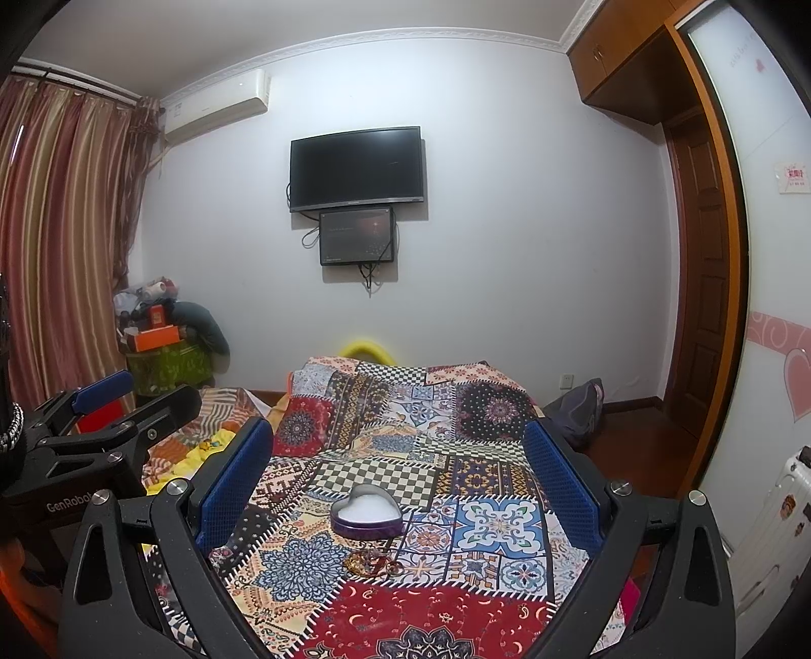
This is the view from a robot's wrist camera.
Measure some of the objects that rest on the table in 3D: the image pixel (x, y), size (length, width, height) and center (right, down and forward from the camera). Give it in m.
purple heart-shaped box: [369, 512], [0.098, 0.093, 0.038], [-0.058, 0.264, 0.396] m

